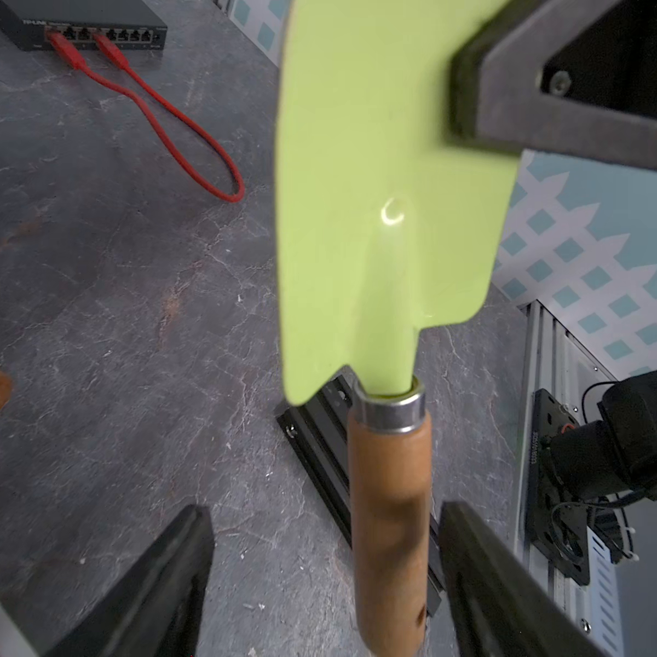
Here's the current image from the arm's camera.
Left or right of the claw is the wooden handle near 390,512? right
